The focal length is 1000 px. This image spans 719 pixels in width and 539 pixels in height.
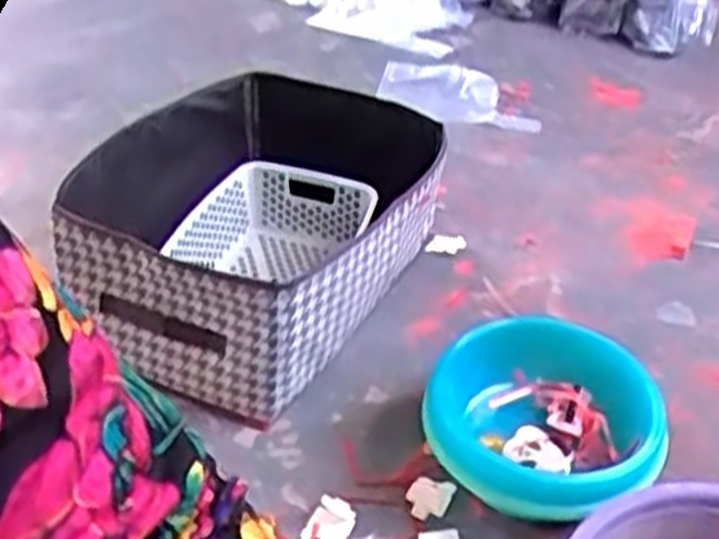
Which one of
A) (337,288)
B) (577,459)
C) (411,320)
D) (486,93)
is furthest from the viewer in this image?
(486,93)

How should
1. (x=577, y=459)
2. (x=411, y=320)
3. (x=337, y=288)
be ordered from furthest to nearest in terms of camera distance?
(x=411, y=320)
(x=337, y=288)
(x=577, y=459)

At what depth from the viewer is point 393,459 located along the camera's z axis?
106.9 centimetres

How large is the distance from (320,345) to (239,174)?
0.37m

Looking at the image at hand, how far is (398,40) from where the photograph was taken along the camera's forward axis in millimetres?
2185

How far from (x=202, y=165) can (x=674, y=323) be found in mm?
667

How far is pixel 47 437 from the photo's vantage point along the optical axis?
10.91 inches

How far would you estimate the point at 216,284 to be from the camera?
3.377ft

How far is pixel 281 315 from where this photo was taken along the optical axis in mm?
1030

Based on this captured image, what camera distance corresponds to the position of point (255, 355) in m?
1.07

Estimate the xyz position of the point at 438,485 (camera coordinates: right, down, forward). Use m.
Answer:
(0.081, 0.222, 1.025)

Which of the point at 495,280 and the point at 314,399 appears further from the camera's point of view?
the point at 495,280

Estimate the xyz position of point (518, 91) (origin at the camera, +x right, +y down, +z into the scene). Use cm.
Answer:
(32.3, -36.1, 201.1)

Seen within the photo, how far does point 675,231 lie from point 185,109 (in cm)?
72.3

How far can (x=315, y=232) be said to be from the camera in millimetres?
1417

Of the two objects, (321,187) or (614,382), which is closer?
(614,382)

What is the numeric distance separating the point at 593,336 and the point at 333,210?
17.84 inches

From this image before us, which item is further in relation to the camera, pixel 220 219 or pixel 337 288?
pixel 220 219

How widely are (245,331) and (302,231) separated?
38.3 cm

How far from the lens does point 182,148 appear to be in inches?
53.81

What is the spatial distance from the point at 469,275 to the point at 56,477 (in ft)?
3.88

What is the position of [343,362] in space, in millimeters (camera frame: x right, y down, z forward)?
(-19, 112, 1207)

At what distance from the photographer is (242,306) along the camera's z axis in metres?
1.04
